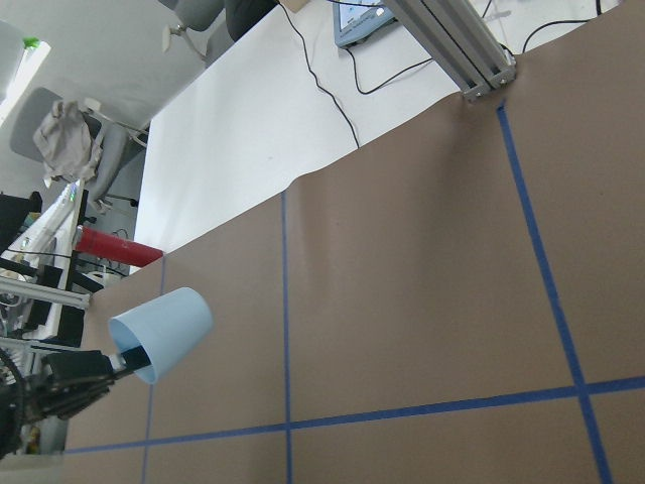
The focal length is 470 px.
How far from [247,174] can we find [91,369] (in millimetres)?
738

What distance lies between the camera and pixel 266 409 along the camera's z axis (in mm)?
718

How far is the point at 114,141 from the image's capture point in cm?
283.5

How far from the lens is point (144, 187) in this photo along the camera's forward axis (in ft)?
5.04

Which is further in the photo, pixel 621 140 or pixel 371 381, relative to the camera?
pixel 371 381

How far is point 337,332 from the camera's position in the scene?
666 millimetres

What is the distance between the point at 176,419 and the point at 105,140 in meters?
2.51

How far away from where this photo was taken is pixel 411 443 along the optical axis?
54.2cm

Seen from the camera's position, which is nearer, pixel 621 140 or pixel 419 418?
pixel 621 140

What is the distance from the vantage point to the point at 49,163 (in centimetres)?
290.8

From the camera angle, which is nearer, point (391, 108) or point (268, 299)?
point (268, 299)

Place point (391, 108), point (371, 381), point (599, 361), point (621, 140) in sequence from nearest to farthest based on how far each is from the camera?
point (599, 361), point (621, 140), point (371, 381), point (391, 108)

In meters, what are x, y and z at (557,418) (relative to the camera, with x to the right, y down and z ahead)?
(0.225, 0.172, 0.447)

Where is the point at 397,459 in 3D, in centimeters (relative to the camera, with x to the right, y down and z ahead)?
(8.7, 25.7, 54.8)

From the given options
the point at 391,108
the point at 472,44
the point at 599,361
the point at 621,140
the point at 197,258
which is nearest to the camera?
the point at 599,361

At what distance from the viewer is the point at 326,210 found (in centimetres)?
75.5

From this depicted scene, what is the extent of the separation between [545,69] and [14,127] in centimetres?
321.3

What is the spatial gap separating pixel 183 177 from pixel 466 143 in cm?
96.2

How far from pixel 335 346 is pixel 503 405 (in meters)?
0.25

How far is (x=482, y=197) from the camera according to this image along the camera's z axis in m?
0.57

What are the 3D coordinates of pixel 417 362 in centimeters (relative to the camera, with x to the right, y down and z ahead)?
(11.4, 14.8, 56.6)

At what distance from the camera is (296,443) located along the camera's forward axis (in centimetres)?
65.9

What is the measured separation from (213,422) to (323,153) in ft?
1.81
